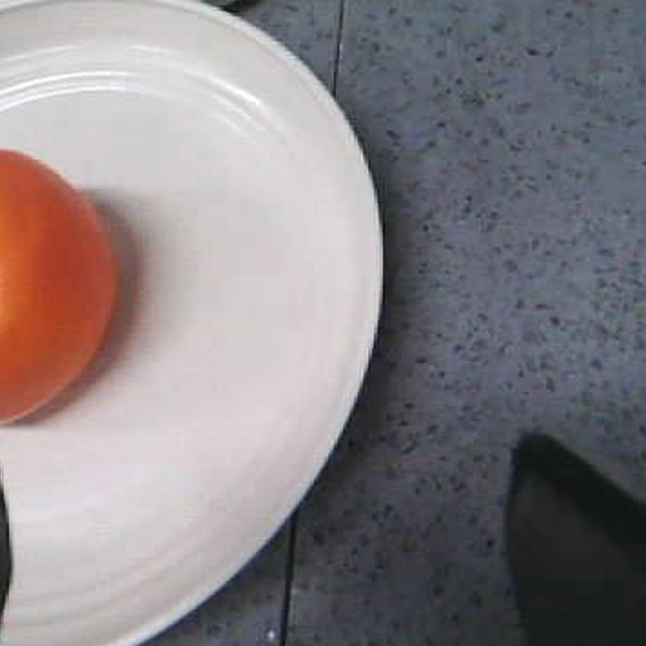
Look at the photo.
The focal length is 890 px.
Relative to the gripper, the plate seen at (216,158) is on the left.
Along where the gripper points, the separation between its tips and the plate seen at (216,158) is 16.6 cm.
